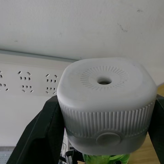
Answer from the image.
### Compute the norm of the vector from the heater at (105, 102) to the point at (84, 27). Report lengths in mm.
Estimated: 138 mm.

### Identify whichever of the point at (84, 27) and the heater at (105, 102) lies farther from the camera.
the point at (84, 27)

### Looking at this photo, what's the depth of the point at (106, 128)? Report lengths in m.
It's about 0.068 m away.

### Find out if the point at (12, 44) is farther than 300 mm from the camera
nope

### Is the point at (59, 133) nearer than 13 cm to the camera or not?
yep

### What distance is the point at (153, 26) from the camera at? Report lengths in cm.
Somewhere near 17.0 cm.

